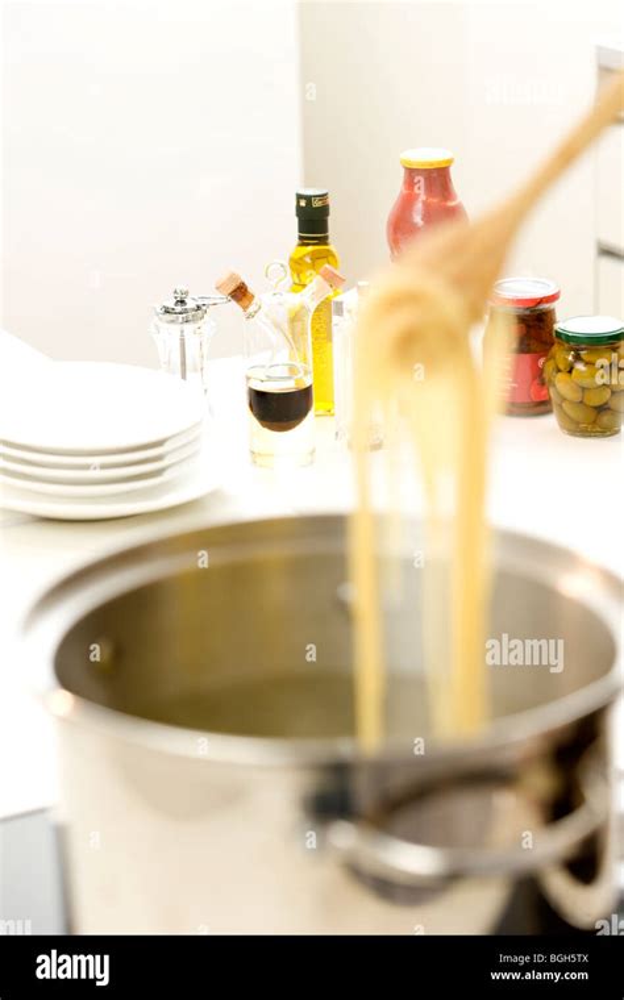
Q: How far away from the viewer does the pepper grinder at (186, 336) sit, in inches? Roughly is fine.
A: 82
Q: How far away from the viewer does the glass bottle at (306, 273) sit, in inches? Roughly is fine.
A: 82
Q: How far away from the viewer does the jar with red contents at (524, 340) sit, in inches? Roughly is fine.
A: 80
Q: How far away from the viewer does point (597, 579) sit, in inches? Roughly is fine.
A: 53
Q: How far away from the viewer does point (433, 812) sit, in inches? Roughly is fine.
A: 48
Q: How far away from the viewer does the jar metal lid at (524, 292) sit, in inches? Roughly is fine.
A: 81
